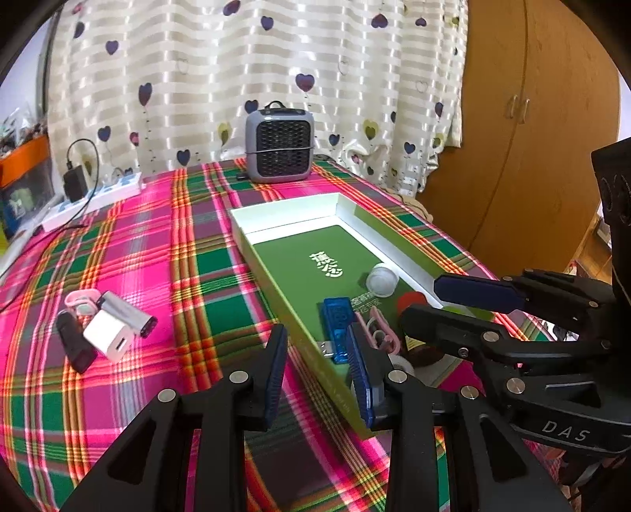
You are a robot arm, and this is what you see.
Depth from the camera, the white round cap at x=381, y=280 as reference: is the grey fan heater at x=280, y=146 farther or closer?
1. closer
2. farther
2. farther
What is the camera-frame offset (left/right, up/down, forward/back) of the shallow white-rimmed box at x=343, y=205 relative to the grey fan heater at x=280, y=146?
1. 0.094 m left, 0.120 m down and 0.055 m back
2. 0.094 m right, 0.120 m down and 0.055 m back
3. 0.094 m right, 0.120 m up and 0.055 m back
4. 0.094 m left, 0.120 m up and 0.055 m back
2. 0.094 m right, 0.120 m down and 0.055 m back
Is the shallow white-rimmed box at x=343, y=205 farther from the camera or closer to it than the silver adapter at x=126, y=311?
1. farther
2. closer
1. farther
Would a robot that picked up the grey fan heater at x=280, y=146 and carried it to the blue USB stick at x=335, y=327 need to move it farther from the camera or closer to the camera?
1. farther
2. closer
2. closer
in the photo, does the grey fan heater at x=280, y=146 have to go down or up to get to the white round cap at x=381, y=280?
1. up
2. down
2. down
